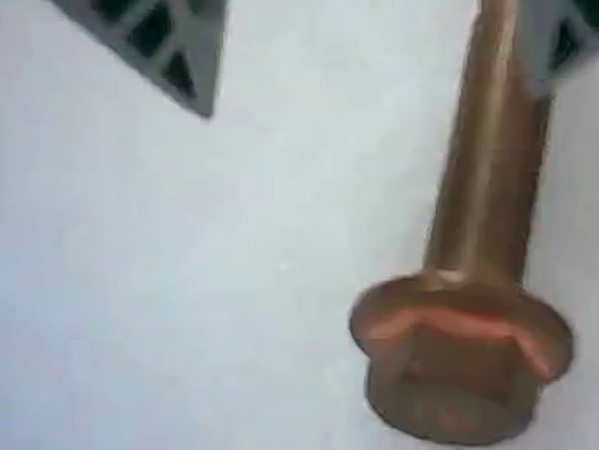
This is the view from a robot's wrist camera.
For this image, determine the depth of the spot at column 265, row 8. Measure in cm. 13.8 cm
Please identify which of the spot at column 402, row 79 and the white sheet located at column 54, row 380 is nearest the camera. the spot at column 402, row 79
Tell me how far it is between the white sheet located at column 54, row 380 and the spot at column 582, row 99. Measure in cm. 15.5 cm
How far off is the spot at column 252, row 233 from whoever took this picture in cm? 16.5 cm
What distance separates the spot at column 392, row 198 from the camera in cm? 16.2 cm
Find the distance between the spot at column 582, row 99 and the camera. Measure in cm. 15.0 cm
